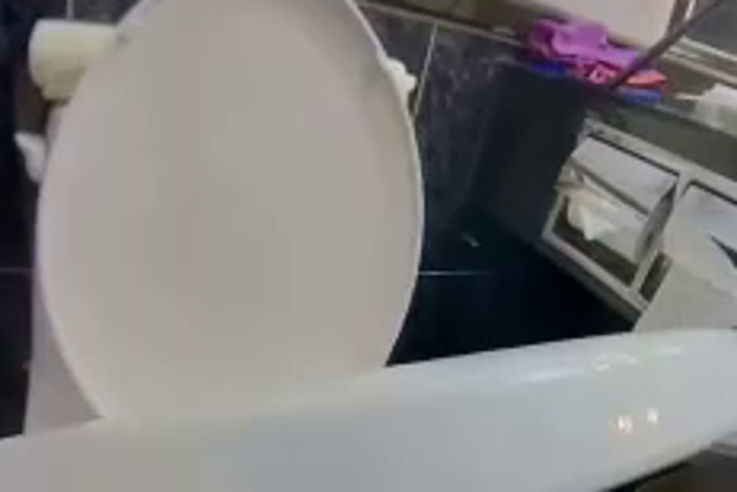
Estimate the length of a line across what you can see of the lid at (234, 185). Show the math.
Physical size ~ 33.9 cm
Edges: (43, 185), (419, 185)
Size in the image = 419 - 43 = 376 px
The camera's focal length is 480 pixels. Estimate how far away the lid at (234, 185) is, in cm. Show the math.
Distance from the camera = focal length * physical size / size in the image = 480 * 33.9 / 376 = 43.3 cm
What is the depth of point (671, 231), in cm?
44.5
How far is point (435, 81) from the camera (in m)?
0.669
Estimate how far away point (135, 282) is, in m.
0.406
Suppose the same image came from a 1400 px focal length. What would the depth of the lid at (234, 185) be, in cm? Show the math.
Distance from the camera = focal length * physical size / size in the image = 1400 * 33.9 / 376 = 126.2 cm
